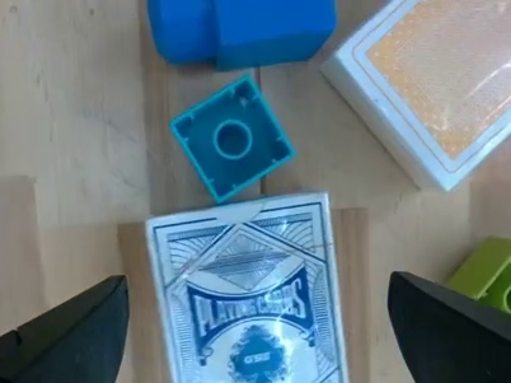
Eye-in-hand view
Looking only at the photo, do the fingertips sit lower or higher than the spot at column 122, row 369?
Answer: Higher.
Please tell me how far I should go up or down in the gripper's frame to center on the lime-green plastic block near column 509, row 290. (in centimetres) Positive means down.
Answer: 2.1
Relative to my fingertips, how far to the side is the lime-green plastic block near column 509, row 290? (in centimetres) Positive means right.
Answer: 9.5
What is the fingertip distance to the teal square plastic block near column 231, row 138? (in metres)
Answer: 0.059
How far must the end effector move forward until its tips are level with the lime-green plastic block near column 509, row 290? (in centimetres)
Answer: 4.1
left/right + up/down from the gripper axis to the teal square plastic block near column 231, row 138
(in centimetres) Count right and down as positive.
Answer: (-1.0, -3.4)
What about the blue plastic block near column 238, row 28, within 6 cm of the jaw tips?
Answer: No.
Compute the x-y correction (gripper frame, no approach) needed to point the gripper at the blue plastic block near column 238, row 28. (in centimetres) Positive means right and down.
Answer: (-0.8, -6.8)
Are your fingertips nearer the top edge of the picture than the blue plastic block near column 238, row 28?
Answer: No.
